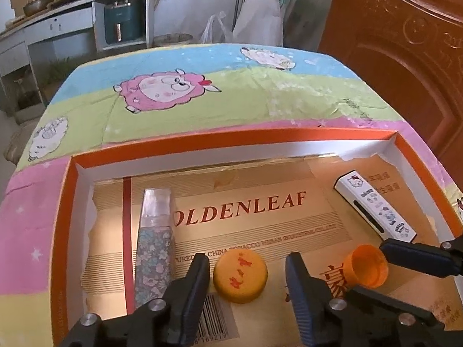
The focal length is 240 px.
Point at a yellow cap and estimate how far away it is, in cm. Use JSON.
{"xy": [239, 276], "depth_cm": 11.9}
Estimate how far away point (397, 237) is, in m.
0.146
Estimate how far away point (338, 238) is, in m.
0.155
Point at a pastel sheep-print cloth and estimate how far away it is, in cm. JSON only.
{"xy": [213, 83], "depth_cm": 27.1}
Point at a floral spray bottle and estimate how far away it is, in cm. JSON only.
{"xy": [155, 244], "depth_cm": 11.6}
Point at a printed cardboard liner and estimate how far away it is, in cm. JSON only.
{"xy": [251, 206], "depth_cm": 16.4}
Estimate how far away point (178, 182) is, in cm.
16.8
